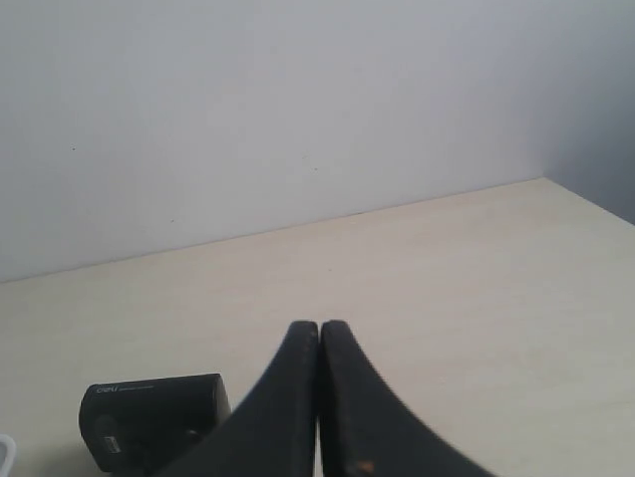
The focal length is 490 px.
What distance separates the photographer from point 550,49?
1.922ft

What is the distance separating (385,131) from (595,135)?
0.937 ft

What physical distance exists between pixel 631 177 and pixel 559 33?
251 millimetres

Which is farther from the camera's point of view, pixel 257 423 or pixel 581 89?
pixel 581 89

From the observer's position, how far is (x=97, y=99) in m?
0.544

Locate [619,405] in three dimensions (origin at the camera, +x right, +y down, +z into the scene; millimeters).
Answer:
(205, 113, 343)

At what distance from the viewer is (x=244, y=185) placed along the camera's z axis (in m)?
0.621

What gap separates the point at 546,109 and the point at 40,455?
644 millimetres

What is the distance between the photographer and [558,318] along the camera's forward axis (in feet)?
1.400

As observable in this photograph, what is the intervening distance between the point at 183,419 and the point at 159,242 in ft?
1.183

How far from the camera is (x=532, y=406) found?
1.160 ft

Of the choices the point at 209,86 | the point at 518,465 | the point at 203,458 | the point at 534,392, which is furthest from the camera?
the point at 209,86

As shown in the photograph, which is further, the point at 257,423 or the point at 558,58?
the point at 558,58

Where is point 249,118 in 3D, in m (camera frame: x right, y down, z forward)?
(-0.080, -0.141, 0.579)

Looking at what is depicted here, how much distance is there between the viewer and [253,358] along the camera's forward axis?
0.444 m

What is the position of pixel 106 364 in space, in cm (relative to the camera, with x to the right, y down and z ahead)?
(-19.7, 11.7, 47.0)

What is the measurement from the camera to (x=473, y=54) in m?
0.576

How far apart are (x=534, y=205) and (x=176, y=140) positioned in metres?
0.441

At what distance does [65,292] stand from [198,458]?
0.610 meters

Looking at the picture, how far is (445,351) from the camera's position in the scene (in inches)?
16.21

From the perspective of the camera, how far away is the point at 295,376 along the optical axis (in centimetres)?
9.0

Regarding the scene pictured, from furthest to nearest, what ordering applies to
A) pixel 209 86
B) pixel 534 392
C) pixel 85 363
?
pixel 209 86 > pixel 85 363 > pixel 534 392

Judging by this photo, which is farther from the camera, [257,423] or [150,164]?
[150,164]
